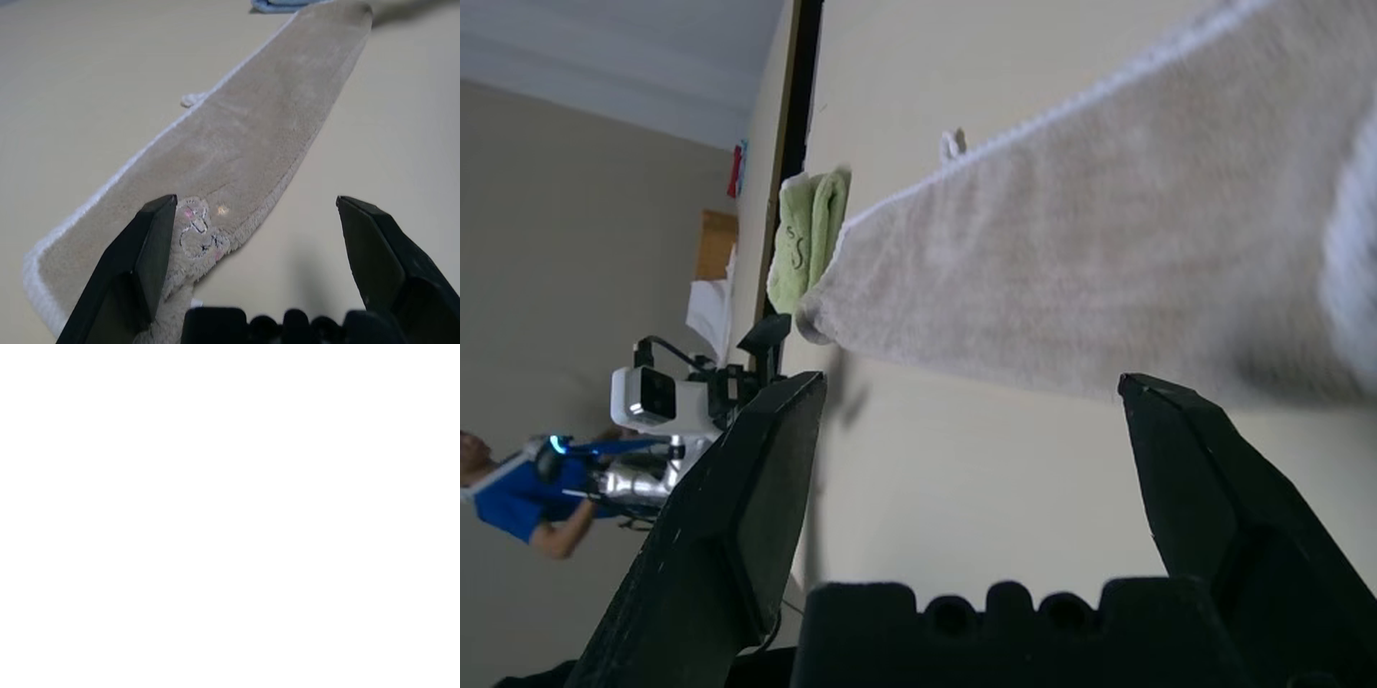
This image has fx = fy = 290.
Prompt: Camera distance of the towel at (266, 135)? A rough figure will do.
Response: Roughly 9 inches.

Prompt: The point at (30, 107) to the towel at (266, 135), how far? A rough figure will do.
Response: 11 inches or so.

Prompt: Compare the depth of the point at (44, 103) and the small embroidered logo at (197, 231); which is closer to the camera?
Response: The small embroidered logo at (197, 231).

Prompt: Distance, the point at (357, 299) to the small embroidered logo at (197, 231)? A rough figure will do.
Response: Best guess: 4 inches.

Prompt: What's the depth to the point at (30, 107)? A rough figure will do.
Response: Approximately 13 inches.

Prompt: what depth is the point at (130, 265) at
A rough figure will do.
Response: 3 inches or so.

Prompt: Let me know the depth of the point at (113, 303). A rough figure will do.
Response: 3 inches, roughly.

